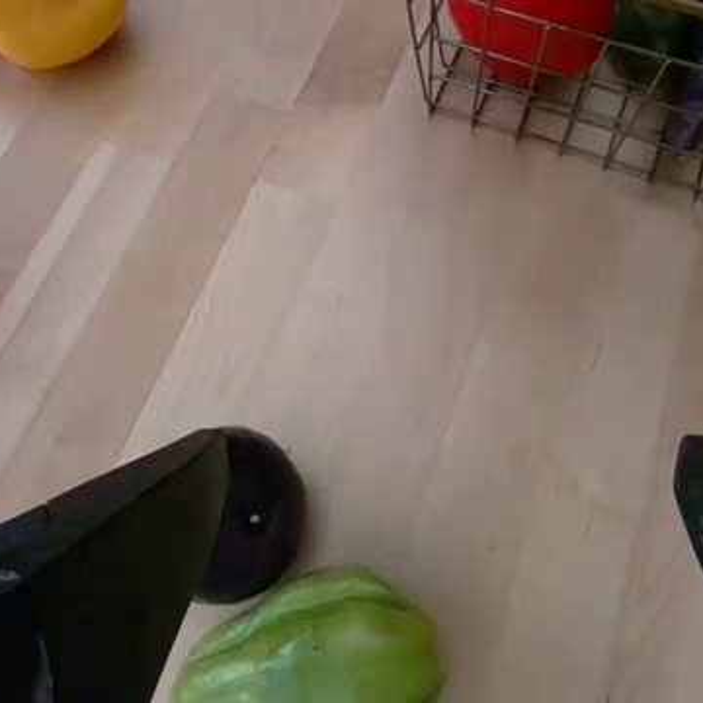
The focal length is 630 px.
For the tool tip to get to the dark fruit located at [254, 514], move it 0.058 metres to the left, 0.081 metres down and 0.106 metres forward.
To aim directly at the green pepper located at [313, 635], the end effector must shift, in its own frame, down.
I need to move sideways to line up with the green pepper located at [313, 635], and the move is 0.034 metres to the left.
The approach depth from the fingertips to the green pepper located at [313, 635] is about 0.076 metres.
